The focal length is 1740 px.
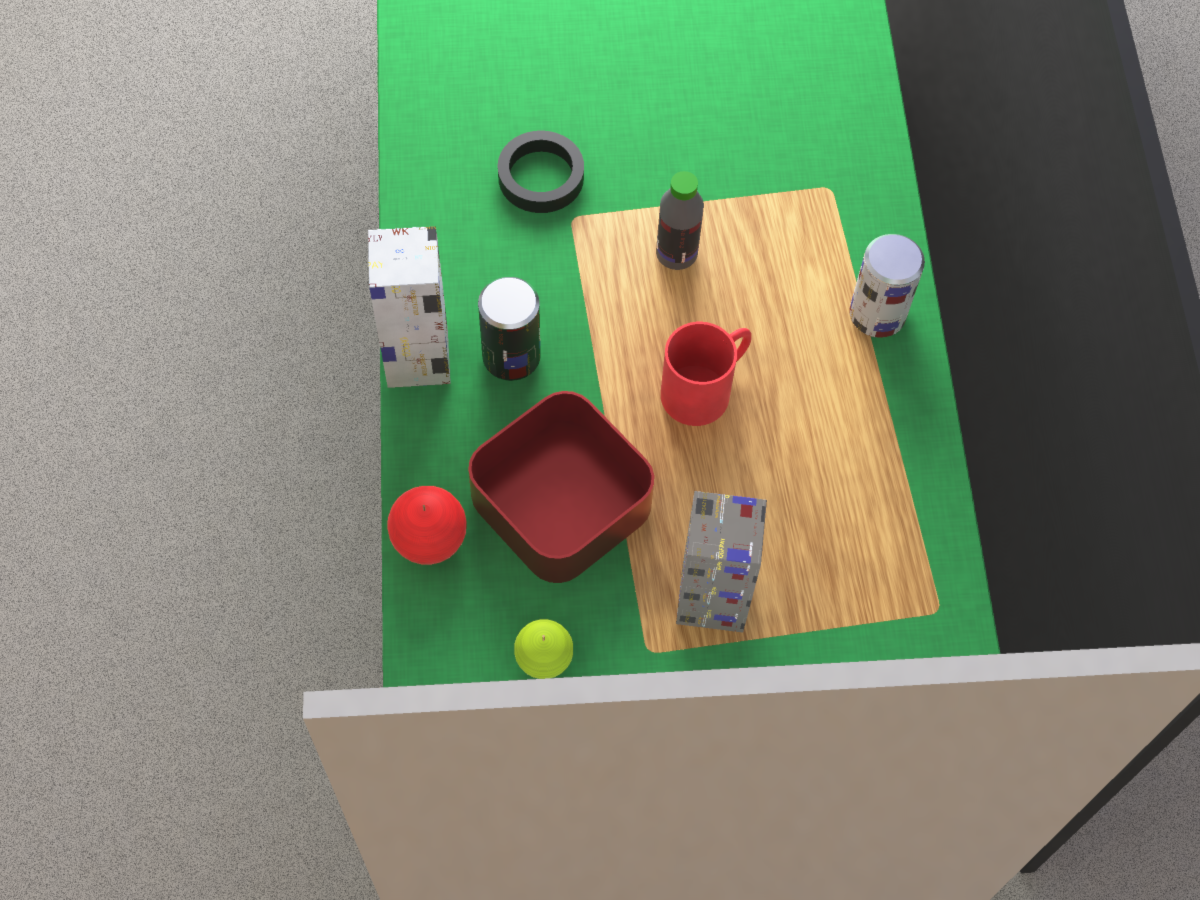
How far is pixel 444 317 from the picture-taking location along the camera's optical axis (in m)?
1.895

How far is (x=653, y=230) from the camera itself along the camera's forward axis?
206.0 cm

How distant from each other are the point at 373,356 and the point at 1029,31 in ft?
3.948

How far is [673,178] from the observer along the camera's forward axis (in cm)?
192.4

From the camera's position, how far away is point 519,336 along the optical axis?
6.159ft

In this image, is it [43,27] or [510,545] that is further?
[43,27]

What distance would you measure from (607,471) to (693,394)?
0.424ft

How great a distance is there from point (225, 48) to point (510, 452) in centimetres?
161.9

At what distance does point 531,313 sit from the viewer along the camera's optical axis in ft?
6.116

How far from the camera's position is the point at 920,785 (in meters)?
1.506

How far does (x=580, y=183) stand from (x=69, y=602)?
1.183 meters

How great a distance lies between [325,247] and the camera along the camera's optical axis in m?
3.034

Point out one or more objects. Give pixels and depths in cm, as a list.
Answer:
- bottle (680, 222): 194.9 cm
- can (886, 285): 189.9 cm

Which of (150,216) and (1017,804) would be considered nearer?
(1017,804)

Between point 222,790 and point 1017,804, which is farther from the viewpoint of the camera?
point 222,790

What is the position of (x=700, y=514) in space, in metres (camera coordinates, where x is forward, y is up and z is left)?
(1.693, -0.063, -0.098)

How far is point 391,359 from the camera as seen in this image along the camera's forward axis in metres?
1.902

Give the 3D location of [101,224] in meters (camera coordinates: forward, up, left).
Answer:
(3.046, 0.395, 0.872)
